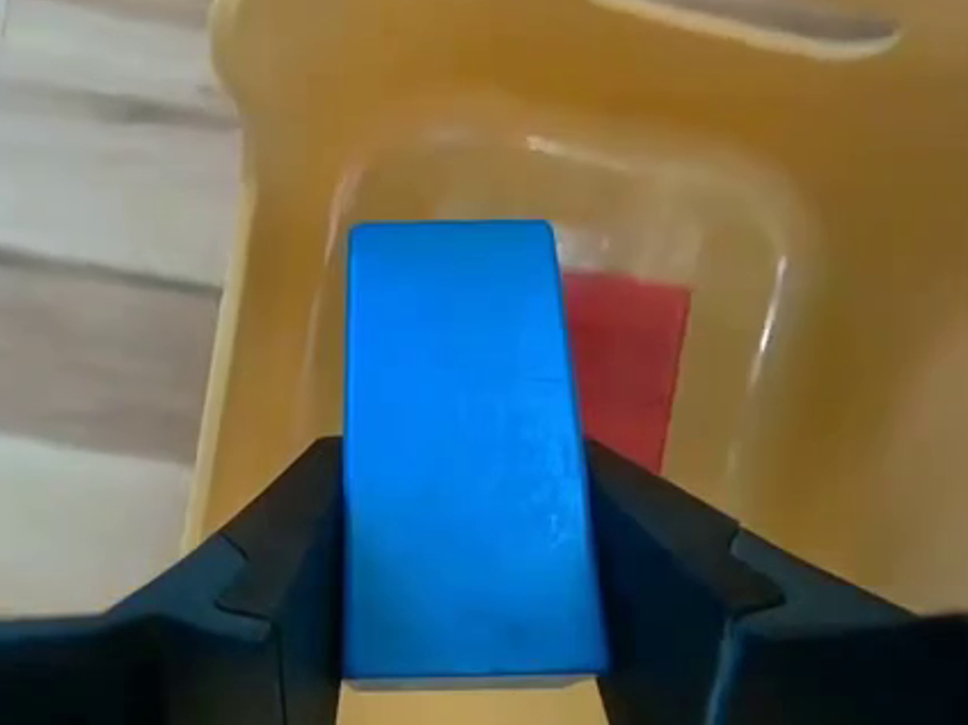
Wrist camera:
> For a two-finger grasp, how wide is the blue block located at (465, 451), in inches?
1.1 in
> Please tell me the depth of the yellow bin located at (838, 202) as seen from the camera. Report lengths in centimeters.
15.4 cm
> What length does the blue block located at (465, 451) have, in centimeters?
5.9 cm
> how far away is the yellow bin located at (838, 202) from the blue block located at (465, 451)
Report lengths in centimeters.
11.4 cm
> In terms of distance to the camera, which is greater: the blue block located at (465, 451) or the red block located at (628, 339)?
the red block
